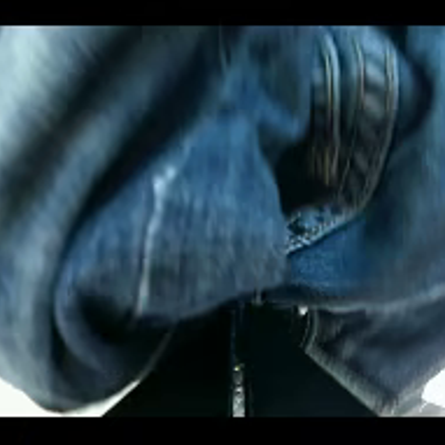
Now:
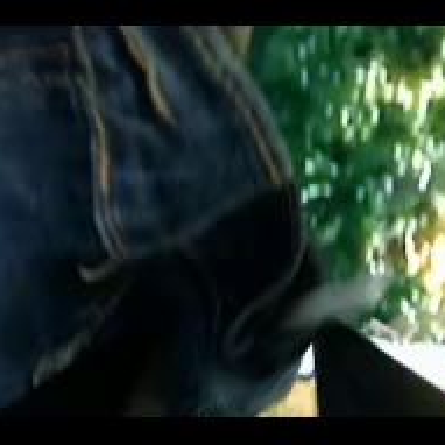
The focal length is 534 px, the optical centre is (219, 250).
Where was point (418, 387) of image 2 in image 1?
on the gripper
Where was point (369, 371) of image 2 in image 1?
on the gripper
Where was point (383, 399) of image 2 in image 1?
on the gripper
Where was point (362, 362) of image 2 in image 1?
on the gripper
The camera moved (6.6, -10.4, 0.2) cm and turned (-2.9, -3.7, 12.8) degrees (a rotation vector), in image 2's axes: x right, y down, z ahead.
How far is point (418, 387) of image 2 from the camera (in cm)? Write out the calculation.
In image 1: it moves with the camera, so can't triangulate
Estimated depth ~ 11.0 cm
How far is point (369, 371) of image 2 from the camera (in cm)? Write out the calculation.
In image 1: it moves with the camera, so can't triangulate
Estimated depth ~ 11.8 cm
